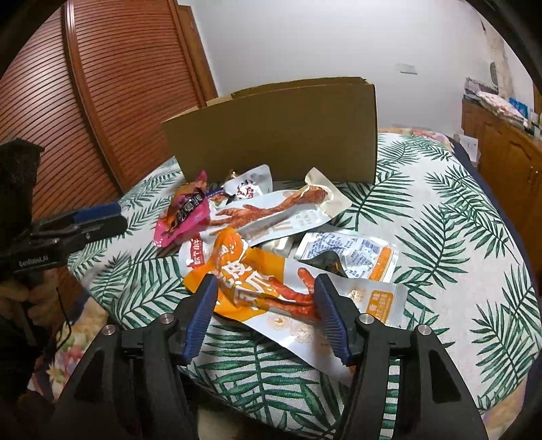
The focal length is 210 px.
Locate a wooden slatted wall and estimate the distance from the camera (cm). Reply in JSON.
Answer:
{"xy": [112, 85], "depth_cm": 55.9}

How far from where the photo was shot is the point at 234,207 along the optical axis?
216 mm

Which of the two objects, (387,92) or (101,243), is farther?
(387,92)

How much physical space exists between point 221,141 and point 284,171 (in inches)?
3.84

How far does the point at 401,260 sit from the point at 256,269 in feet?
0.401

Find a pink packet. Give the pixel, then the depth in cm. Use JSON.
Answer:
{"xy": [183, 217], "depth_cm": 22.7}

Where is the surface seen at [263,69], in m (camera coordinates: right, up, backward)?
(-0.017, 1.524, -1.636)

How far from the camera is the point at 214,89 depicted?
1874 millimetres

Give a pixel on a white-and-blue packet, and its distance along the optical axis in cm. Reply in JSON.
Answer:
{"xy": [352, 254], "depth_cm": 14.6}

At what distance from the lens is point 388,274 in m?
0.135

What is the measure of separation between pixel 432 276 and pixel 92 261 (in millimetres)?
425

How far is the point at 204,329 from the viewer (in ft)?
0.287

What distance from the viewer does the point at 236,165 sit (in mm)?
292

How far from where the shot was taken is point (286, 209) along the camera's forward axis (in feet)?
0.639

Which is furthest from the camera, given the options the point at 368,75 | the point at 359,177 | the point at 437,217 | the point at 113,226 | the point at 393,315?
the point at 368,75

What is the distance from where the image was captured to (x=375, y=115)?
177 mm

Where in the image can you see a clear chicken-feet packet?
(281, 210)

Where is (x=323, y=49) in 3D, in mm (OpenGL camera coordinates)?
(521, 1562, -1325)

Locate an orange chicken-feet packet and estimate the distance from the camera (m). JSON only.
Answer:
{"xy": [251, 281], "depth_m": 0.148}

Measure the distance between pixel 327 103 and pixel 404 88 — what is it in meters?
1.979

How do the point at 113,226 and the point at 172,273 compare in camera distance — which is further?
the point at 172,273

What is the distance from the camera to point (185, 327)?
7.4cm
